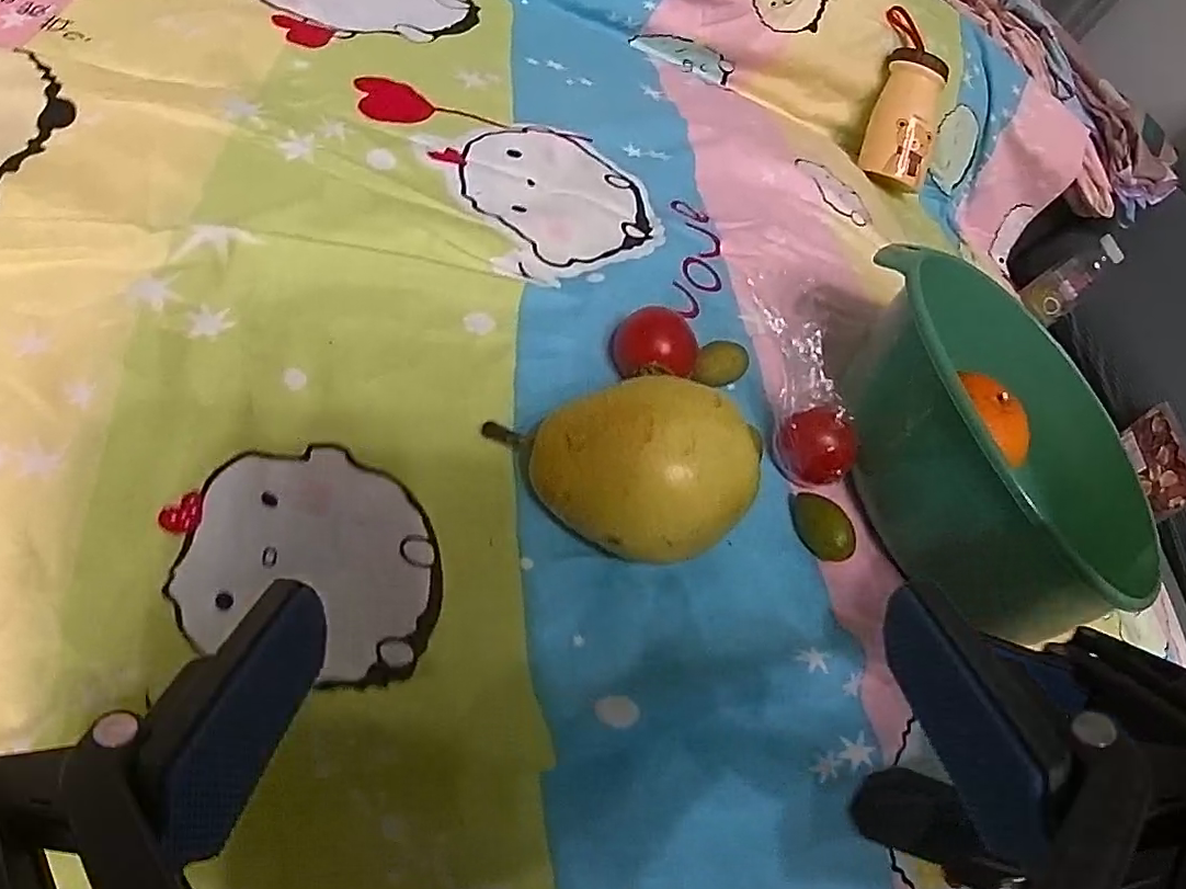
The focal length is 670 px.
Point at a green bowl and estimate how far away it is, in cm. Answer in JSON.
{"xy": [1046, 546], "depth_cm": 19.6}
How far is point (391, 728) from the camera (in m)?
0.14
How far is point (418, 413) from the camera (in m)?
0.20
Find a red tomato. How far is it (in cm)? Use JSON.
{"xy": [656, 338], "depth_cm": 24.0}
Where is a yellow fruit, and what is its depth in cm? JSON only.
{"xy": [650, 466], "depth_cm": 17.3}
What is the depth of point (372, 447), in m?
0.18
